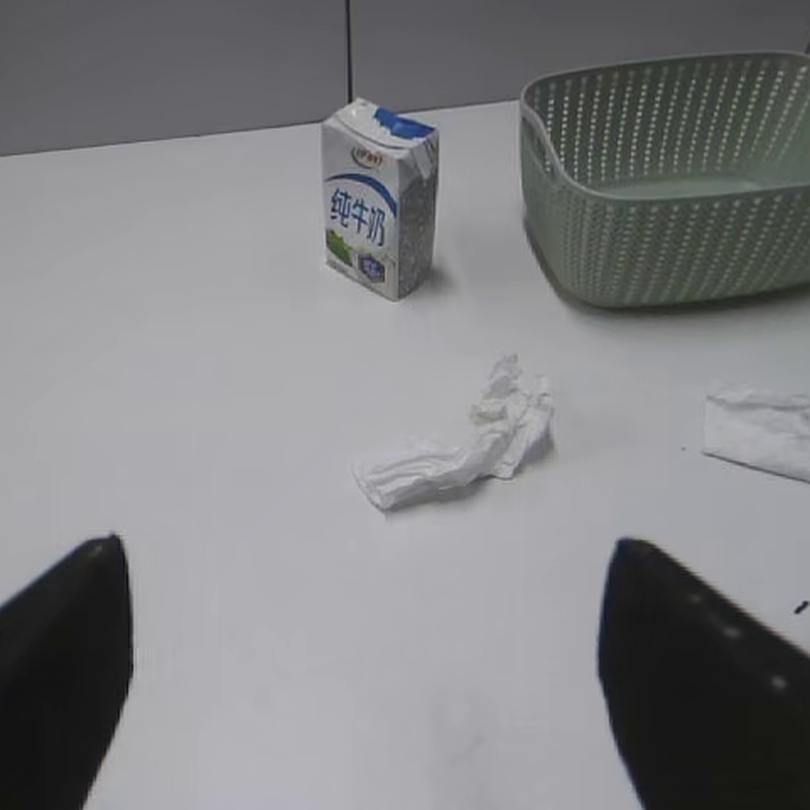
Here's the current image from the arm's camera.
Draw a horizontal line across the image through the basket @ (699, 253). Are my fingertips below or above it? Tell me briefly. The fingertips appear below the basket @ (699, 253) in the image.
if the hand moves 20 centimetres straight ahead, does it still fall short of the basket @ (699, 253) yes
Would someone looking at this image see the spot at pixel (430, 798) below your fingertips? Yes.
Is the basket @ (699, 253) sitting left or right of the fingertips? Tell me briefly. In the photo, the basket @ (699, 253) is found to the right of the gripper.
